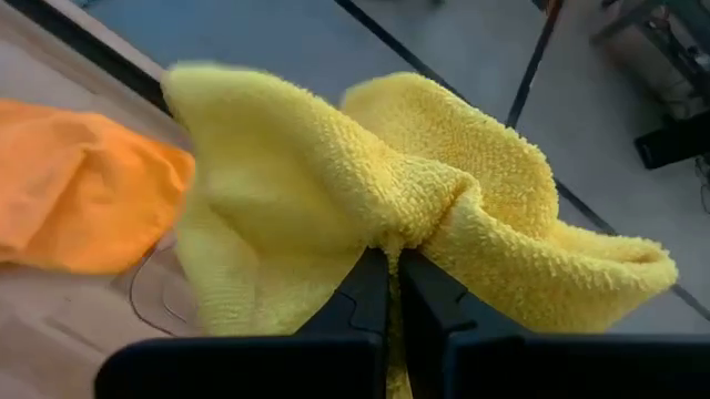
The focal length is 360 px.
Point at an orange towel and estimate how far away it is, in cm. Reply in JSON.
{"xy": [94, 182], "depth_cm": 34.3}
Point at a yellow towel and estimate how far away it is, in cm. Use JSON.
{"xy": [393, 173], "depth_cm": 11.1}
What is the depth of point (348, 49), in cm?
168.0
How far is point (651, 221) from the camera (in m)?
2.356
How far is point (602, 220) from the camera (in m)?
2.132
